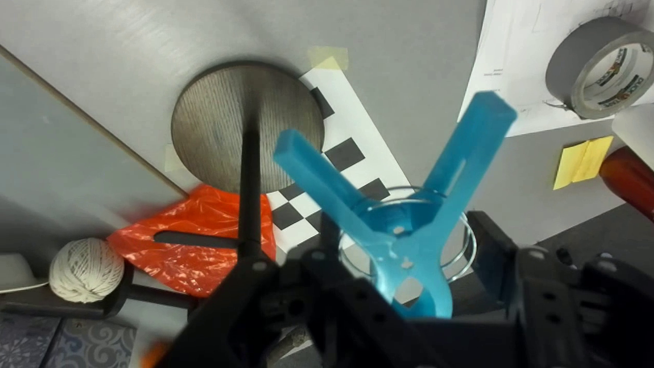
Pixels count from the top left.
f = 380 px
Q: What's the depth to the blue peg at (x=421, y=248), in centimetres? A rough figure will do. Number only.
A: 15
Q: Where along the depth axis is the surface at (x=62, y=229), counting from the camera, in centimetres? A rough figure will do. Number only.
A: 48
Q: How far does the camera sit from the papers at (x=519, y=38), in centimetres? A rough figure will do. Number only.
A: 40
Q: Find how much deeper the surface at (x=97, y=342) is than the surface at (x=399, y=144) in this image. Give it in centimetres. A rough figure will do. Number only.
A: 8
Q: What depth does the camera see the surface at (x=166, y=247) at, in centimetres? A rough figure will do. Number only.
A: 49
Q: The surface at (x=261, y=74) — depth, in centimetres? A rough figure will do. Number only.
A: 38
Q: Depth estimate for the surface at (x=637, y=175), please. Give it in centimetres. A rough figure will do. Number only.
A: 51
